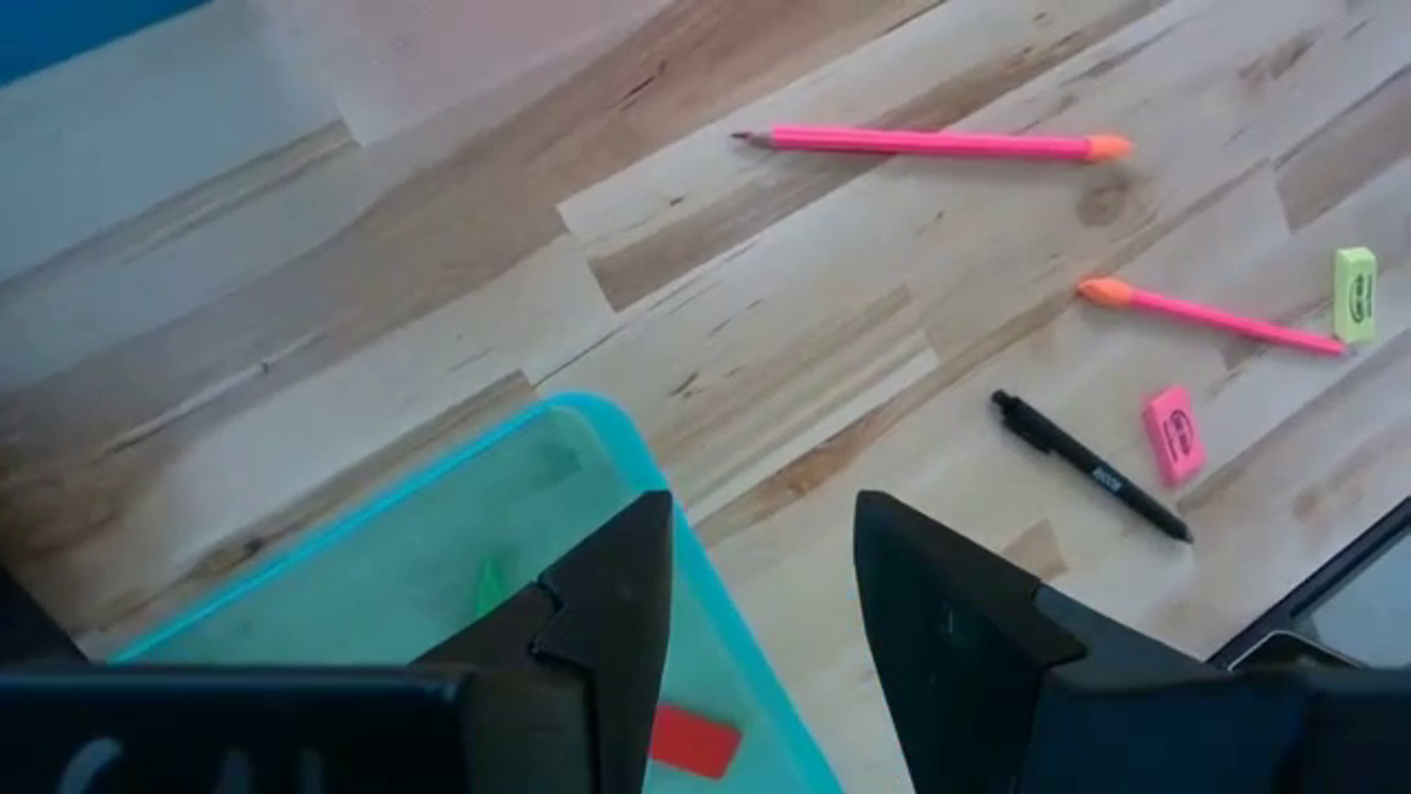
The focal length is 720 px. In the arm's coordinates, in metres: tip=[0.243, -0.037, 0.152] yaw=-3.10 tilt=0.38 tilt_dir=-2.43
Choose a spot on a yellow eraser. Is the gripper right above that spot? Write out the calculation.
Yellow eraser: pixel (1354, 272)
Spot straight below the gripper: (604, 406)
Gap right in the picture ≈ 0.401 m
Gap up in the picture ≈ 0.056 m
Picture right, in the arm's axes = (cos(yaw), sin(yaw)) = (cos(-3.10), sin(-3.10)) = (-0.999, -0.042)
Picture up, in the arm's axes = (-sin(yaw), cos(yaw)) = (0.042, -0.999)
Move = gap right × picture right + gap up × picture up = 0.401 × (-0.999, -0.042) + 0.056 × (0.042, -0.999) = (-0.398, -0.073) m
Target = tip + move = (0.243, -0.037) + (-0.398, -0.073) = (-0.155, -0.110) m
Length of the move = √((-0.398)² + (-0.073)²) = 0.405 m
Lined up (within 0.02 m)? 0.405 ≥ 0.02, so no
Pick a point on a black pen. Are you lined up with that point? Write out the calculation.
Black pen: pixel (1026, 422)
Spot straight below the gripper: (604, 406)
Gap right in the picture ≈ 0.191 m
Gap up in the picture ≈ -0.014 m
Picture right, in the arm's axes = (cos(yaw), sin(yaw)) = (cos(-3.10), sin(-3.10)) = (-0.999, -0.042)
Picture up, in the arm's axes = (-sin(yaw), cos(yaw)) = (0.042, -0.999)
Move = gap right × picture right + gap up × picture up = 0.191 × (-0.999, -0.042) + (-0.014) × (0.042, -0.999) = (-0.191, 0.006) m
Target = tip + move = (0.243, -0.037) + (-0.191, 0.006) = (0.052, -0.031) m
Length of the move = √((-0.191)² + 0.006²) = 0.191 m
Lined up (within 0.02 m)? 0.191 ≥ 0.02, so no
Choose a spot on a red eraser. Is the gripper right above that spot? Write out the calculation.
Red eraser: pixel (1169, 417)
Spot straight below the gripper: (604, 406)
Gap right in the picture ≈ 0.277 m
Gap up in the picture ≈ -0.016 m
Picture right, in the arm's axes = (cos(yaw), sin(yaw)) = (cos(-3.10), sin(-3.10)) = (-0.999, -0.042)
Picture up, in the arm's axes = (-sin(yaw), cos(yaw)) = (0.042, -0.999)
Move = gap right × picture right + gap up × picture up = 0.277 × (-0.999, -0.042) + (-0.016) × (0.042, -0.999) = (-0.277, 0.004) m
Target = tip + move = (0.243, -0.037) + (-0.277, 0.004) = (-0.034, -0.033) m
Length of the move = √((-0.277)² + 0.004²) = 0.277 m
Lined up (within 0.02 m)? 0.277 ≥ 0.02, so no
